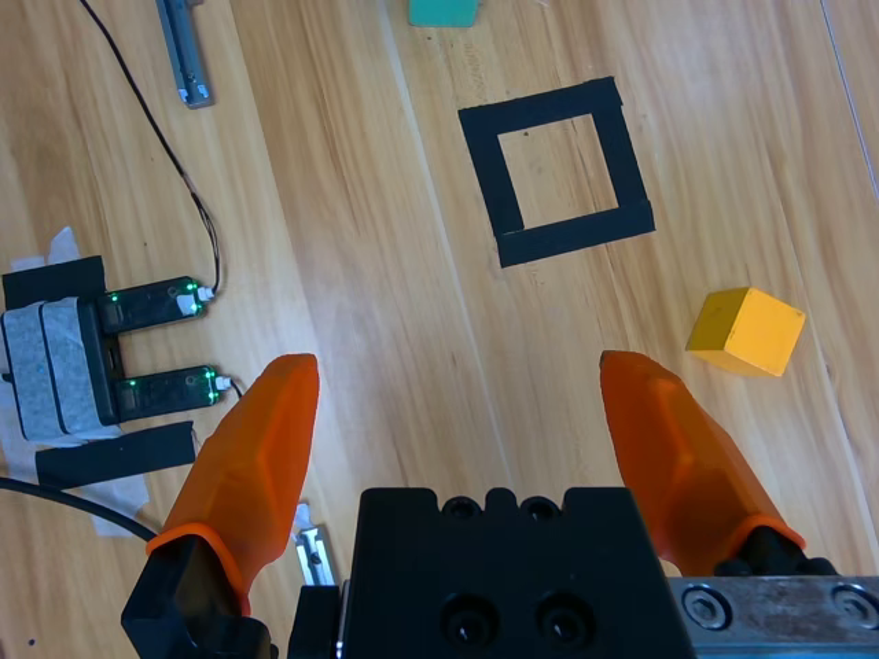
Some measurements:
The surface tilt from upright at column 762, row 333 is 90 degrees.
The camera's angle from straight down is 6 degrees.
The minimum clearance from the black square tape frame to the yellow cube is 5.2cm.
